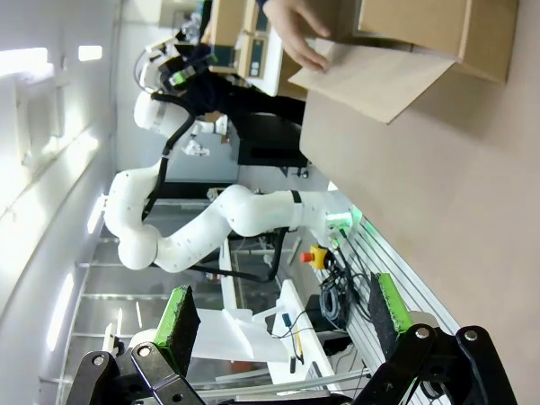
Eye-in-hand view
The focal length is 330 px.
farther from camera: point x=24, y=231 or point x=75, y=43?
Point x=75, y=43.

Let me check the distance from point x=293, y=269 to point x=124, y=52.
456 centimeters.

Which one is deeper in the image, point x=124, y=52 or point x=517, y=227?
Point x=124, y=52.

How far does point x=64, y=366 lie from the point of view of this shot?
246 centimeters.

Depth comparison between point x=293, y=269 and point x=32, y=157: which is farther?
Point x=293, y=269.

